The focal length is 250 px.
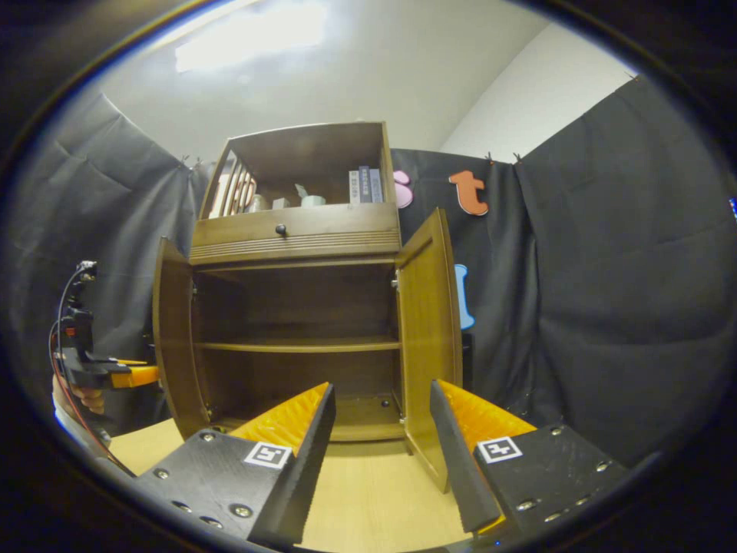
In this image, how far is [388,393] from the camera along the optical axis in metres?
0.77

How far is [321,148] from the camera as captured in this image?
2.564 feet

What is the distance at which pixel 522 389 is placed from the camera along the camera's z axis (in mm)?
784

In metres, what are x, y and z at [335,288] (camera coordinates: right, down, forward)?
(-0.112, 0.045, 0.815)

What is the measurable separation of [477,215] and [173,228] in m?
1.36

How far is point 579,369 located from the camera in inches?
22.64

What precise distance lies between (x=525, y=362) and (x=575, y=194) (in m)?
0.81

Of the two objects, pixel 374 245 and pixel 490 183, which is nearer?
pixel 374 245

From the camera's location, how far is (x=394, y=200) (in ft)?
1.80

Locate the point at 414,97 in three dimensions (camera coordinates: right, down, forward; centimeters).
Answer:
(36.6, -170.8, 152.1)

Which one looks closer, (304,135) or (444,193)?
(304,135)

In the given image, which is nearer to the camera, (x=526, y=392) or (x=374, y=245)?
(x=374, y=245)

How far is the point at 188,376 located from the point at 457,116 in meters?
2.62

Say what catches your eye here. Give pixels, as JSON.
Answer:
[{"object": "light wood table", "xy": [377, 500]}]

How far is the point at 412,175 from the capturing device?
1.01 meters

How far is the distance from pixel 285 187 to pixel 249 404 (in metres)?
0.96

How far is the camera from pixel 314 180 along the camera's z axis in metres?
0.96

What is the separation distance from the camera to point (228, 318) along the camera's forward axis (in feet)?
2.18
